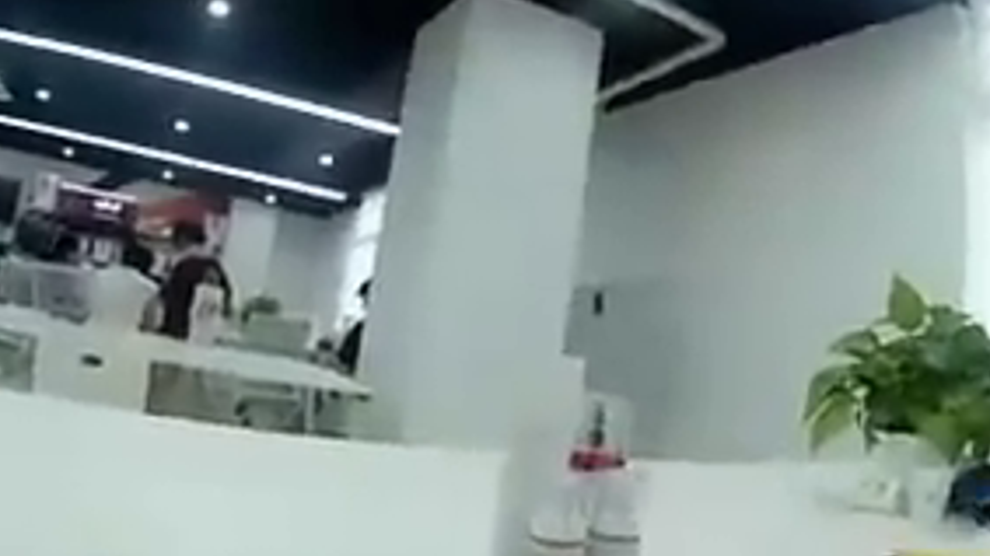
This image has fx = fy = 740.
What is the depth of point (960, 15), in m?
2.52
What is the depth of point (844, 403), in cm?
120.2
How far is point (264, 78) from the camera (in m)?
4.79
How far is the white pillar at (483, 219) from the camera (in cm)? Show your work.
Actual size ≈ 89.8 cm
Edges: (388, 205), (579, 234)
Apparent size = √((579 − 388)² + (234 − 205)²) = 193 px
Distance from the camera = focal length × actual size / apparent size = 740 × 89.8 / 193 = 344.3 cm
